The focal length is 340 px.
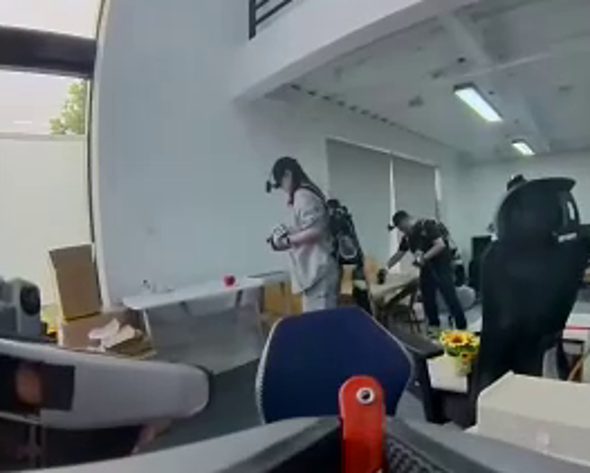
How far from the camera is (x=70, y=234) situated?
250.1cm

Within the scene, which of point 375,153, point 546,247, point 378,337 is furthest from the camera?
point 375,153

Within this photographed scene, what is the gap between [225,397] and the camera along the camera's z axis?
87.17 inches

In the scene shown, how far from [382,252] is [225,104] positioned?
9.081ft

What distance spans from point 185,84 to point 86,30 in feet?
3.16

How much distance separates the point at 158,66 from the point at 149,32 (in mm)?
305

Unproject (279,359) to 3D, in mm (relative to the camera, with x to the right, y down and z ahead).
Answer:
(-48, 323, 869)

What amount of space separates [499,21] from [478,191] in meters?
3.94

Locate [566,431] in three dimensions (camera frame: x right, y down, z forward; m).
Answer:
(0.376, 0.282, 0.340)

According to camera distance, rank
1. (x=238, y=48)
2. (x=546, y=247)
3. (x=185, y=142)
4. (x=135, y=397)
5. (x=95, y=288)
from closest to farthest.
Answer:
1. (x=135, y=397)
2. (x=546, y=247)
3. (x=95, y=288)
4. (x=185, y=142)
5. (x=238, y=48)

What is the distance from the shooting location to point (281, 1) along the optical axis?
278.8 cm

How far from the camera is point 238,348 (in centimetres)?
276.7

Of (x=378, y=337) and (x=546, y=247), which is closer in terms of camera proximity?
(x=546, y=247)

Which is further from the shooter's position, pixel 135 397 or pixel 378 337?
pixel 378 337

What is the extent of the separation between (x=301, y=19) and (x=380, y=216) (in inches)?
111.98

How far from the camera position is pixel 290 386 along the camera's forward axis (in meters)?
0.84

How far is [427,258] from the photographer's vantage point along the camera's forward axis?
123.76 inches

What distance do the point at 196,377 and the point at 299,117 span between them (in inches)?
146.64

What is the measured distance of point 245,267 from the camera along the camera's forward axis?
122.59 inches

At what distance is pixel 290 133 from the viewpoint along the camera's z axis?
3.54 m

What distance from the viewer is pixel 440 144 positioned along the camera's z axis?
5.62 meters

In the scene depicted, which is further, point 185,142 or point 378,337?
point 185,142

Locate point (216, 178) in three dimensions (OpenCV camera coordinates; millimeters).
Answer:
(-687, -505, 2989)
